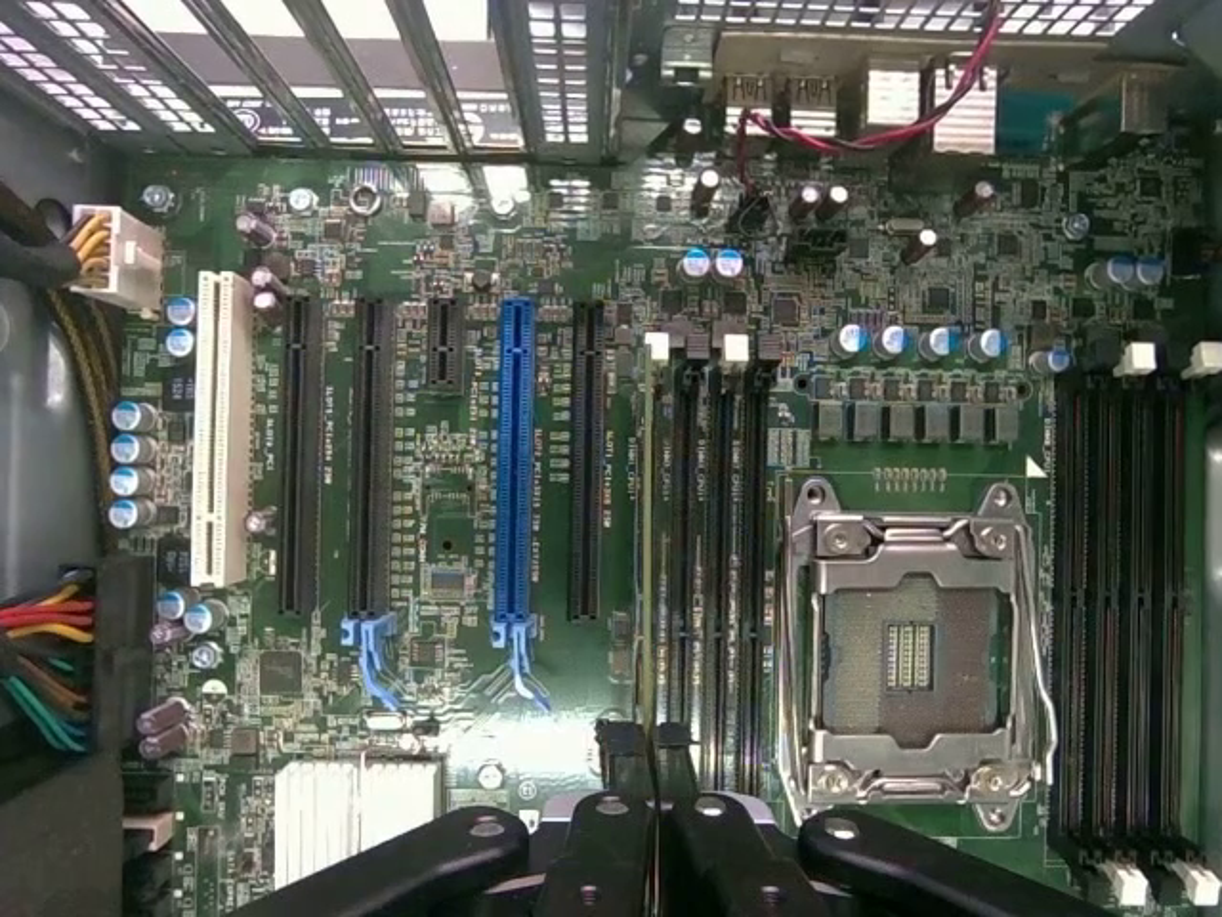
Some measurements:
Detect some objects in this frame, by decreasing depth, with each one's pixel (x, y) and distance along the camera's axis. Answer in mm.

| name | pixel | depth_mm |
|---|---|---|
| black RAM slot | [1119, 470] | 222 |
| silver CPU socket | [909, 669] | 218 |
| black PCIe slot | [751, 703] | 218 |
| black PCIe slot | [589, 335] | 216 |
| green motherboard | [884, 333] | 216 |
| black PCIe slot | [724, 388] | 216 |
| black PCIe slot | [686, 379] | 214 |
| black PCIe slot | [375, 319] | 213 |
| black RAM slot | [445, 319] | 212 |
| black PCIe slot | [298, 520] | 209 |
| blue PCIe slot | [512, 625] | 206 |
| white PCI slot | [222, 434] | 204 |
| white power connector | [132, 277] | 201 |

